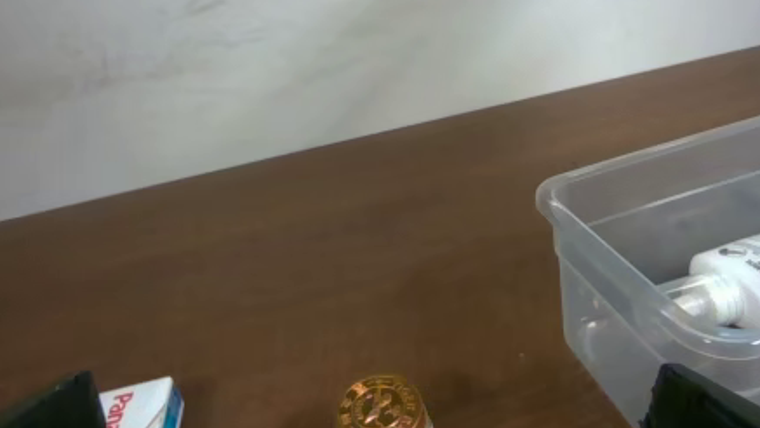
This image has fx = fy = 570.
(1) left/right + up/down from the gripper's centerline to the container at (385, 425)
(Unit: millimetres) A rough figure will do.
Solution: Right 2mm and down 118mm
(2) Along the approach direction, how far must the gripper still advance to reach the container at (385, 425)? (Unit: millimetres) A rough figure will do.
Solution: About 100mm
